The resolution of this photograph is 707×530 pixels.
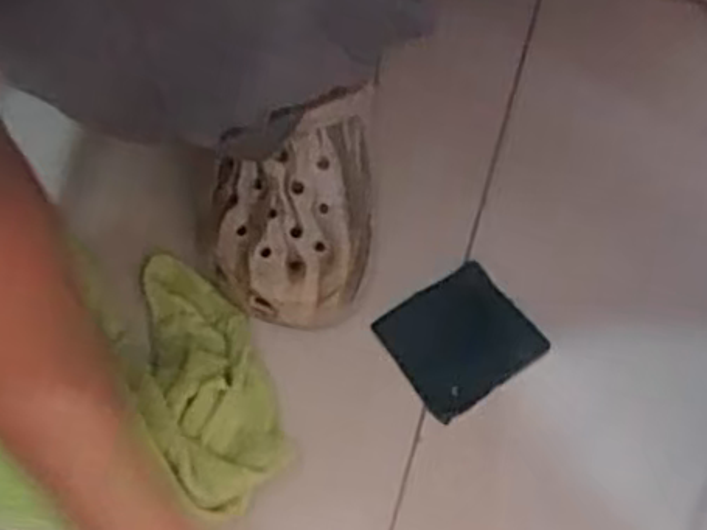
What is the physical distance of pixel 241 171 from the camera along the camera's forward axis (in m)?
0.569

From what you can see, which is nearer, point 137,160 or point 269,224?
point 269,224

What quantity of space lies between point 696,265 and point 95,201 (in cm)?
36.0

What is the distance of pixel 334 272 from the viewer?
54.2cm

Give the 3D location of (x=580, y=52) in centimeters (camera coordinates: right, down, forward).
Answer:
(14.5, -13.5, 62.1)

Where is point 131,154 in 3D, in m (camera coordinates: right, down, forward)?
(-0.133, -0.066, 0.622)

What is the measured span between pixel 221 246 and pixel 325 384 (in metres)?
0.104

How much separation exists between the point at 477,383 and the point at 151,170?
24.4cm

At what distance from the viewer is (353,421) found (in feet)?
1.914

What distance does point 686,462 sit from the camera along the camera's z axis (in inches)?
20.65

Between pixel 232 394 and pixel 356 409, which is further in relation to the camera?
pixel 356 409

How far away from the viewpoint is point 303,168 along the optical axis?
1.818 ft

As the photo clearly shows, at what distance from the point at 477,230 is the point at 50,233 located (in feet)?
0.855

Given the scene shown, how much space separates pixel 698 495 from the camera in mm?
514

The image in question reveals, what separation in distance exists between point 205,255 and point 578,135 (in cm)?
23.7

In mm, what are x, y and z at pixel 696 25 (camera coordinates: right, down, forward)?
(216, -150, 607)

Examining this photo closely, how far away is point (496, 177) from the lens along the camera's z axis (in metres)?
0.600

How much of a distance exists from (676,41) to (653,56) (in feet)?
0.056

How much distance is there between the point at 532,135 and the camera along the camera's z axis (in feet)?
1.995

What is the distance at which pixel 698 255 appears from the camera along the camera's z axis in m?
0.567
